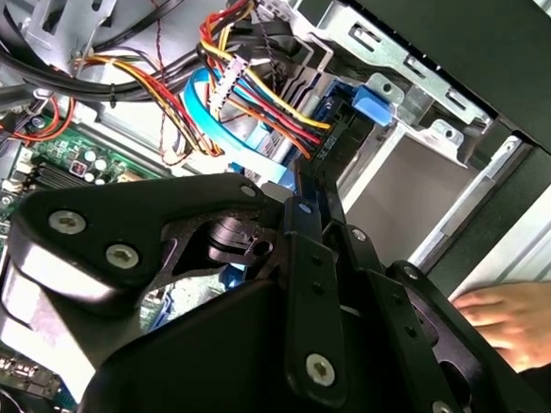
Question: Which has the lower depth value, point [214, 67] or point [111, 192]? Tell me briefly.
Answer: Point [111, 192], I think.

Question: Tell me the distance from the viewpoint to point [389, 213]. I need it in m. Answer in a sentence.
Answer: It's 0.252 m away.

Question: What is the depth value of point [146, 131], in m? Tell me briefly.
Answer: Looks like 0.300 m.

Question: Does the gap between the lens and point [227, 208] exceed 0.14 m? Return a boolean.
Answer: False

Question: Which is closer to where the photo was taken from, point [470, 83] or point [248, 316]? Answer in a sentence.
Answer: Point [248, 316] is closest.

Question: Distance between point [111, 192] and point [146, 131] please
I need it in m. Tell me briefly.
Answer: roughly 0.231 m

